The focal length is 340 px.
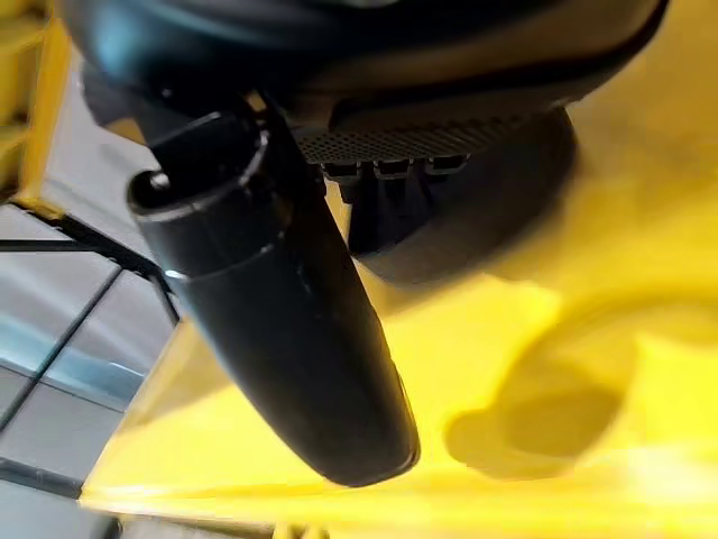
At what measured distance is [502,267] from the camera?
7.18 inches

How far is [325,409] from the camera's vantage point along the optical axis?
0.247 feet

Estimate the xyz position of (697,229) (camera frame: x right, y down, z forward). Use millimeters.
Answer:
(128, -19, 128)

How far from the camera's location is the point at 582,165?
0.591 ft

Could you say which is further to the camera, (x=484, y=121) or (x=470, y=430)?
(x=470, y=430)

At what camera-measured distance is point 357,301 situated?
0.247ft

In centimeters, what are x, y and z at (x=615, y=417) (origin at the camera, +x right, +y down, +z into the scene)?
(8.7, 4.6, 11.5)

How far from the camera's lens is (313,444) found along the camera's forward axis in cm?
8.1

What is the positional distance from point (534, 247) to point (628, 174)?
0.167 ft

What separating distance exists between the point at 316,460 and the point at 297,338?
0.122 ft

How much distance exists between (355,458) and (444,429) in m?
0.081

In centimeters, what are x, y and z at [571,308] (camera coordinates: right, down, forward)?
(9.1, 1.2, 14.6)

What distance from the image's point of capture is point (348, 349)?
73 mm

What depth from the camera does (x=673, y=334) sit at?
0.381 ft

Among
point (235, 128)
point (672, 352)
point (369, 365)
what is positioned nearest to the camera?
point (235, 128)

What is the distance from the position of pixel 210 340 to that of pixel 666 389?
0.450 feet

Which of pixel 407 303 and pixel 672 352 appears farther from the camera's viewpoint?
pixel 407 303

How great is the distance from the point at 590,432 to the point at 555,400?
0.015 m

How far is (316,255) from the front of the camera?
0.067 metres

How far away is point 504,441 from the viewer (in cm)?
13.2

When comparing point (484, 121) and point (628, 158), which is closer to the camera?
point (484, 121)

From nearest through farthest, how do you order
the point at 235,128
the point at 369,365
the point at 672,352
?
the point at 235,128 → the point at 369,365 → the point at 672,352

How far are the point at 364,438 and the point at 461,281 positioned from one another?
0.135 meters
